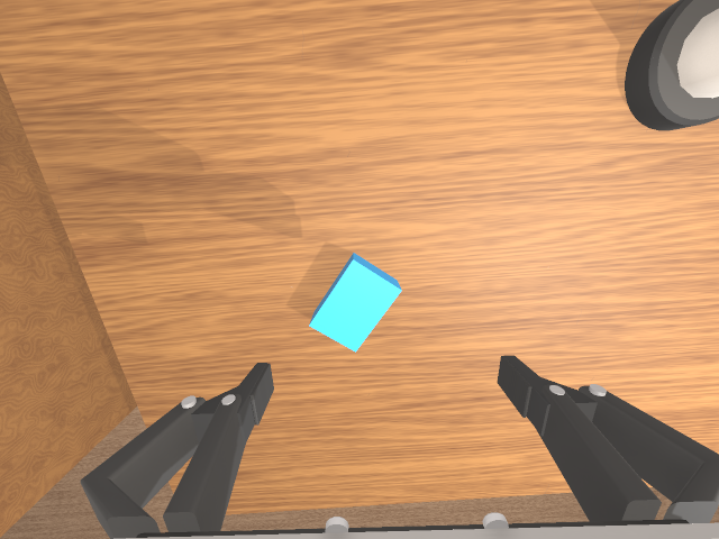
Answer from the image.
depth difference (point (x=634, y=293) farther than point (x=212, y=37)) ... 6.2 centimetres
deeper of point (x=494, y=329) and the block @ (x=355, y=302) ... point (x=494, y=329)
point (x=160, y=229) distance from lens ... 22.8 centimetres
the block @ (x=355, y=302) to point (x=291, y=75) dist ... 18.8 centimetres
point (x=454, y=373) camera range ... 27.5 centimetres
point (x=471, y=444) observed depth ... 30.5 centimetres
point (x=291, y=75) camera depth ... 19.6 centimetres
